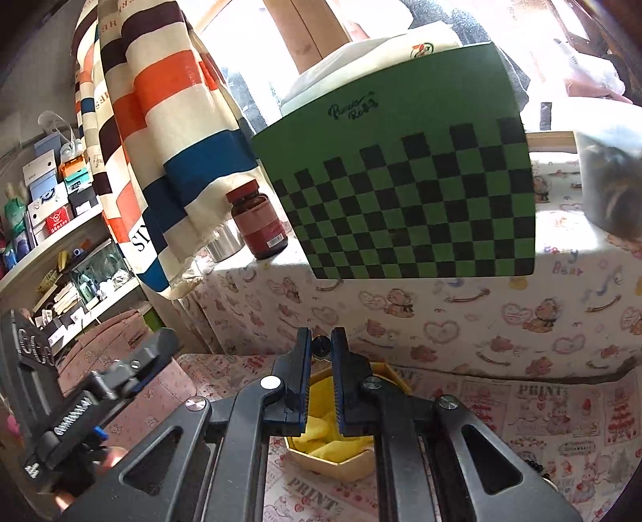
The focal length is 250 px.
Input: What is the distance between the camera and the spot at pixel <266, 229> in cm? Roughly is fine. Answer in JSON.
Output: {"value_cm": 31}
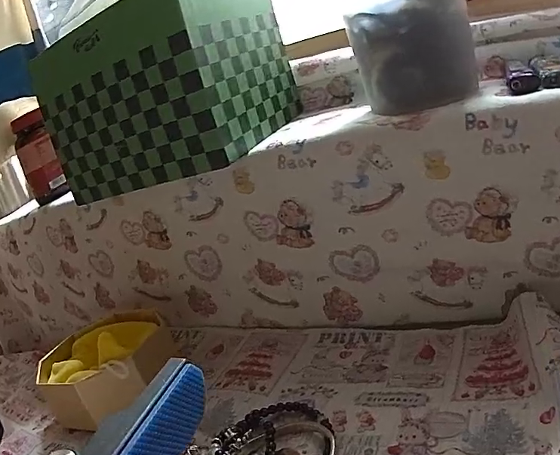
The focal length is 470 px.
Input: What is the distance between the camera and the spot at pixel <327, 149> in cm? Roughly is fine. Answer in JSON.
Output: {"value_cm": 29}
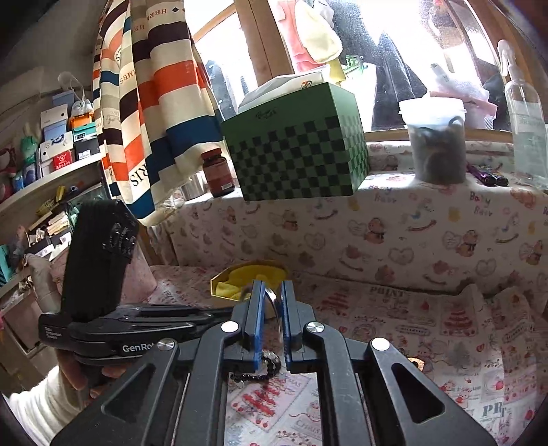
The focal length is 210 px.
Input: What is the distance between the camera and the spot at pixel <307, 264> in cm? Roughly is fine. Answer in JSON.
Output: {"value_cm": 35}
